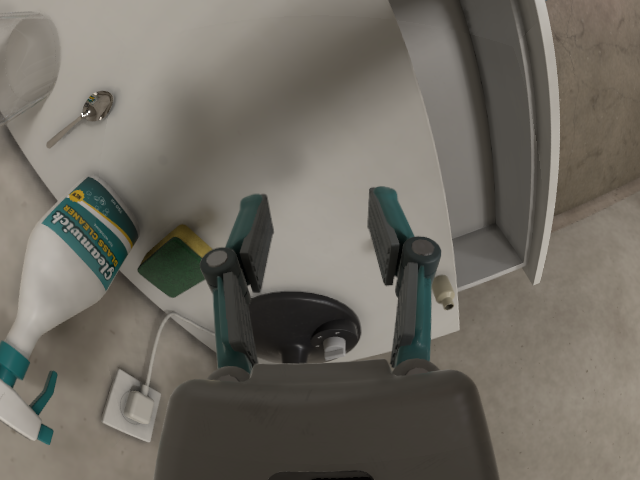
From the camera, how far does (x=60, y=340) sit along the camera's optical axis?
0.235 m

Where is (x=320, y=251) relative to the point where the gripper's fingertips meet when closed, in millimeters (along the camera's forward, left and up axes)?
(199, -1, -21)

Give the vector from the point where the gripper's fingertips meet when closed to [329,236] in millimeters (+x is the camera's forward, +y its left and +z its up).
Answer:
(185, -11, -3)

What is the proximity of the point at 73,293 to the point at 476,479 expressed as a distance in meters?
0.301

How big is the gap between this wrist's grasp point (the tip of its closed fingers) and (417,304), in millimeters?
67

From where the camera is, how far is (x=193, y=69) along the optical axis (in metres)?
0.199

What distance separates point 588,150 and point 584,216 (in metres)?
0.451

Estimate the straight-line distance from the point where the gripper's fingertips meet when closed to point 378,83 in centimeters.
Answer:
15.6

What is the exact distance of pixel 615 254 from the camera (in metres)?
1.052

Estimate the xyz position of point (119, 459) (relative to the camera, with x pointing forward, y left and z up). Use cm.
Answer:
(23.1, 26.5, -29.0)

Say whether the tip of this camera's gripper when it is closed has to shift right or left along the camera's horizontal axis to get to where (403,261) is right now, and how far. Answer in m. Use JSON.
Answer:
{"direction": "right", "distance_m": 0.031}

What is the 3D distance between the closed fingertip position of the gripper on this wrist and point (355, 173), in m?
0.151

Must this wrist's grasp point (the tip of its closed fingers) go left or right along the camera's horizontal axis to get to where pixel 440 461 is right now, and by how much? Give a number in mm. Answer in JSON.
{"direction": "right", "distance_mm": 22}

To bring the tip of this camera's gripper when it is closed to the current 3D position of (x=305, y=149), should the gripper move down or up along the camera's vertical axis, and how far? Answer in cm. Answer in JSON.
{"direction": "up", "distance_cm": 7.6}

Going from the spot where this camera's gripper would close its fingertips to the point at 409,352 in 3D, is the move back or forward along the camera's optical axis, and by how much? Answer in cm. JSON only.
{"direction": "back", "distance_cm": 5.9}

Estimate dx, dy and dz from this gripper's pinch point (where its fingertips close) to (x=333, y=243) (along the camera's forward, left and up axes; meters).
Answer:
(0.192, -0.016, -0.011)

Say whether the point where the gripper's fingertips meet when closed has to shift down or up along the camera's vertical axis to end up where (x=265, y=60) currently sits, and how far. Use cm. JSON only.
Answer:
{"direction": "up", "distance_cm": 14.0}

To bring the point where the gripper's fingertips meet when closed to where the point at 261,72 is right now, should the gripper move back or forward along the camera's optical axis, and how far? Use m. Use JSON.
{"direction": "forward", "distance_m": 0.071}

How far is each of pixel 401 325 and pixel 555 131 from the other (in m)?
0.357

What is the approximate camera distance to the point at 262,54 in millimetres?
197
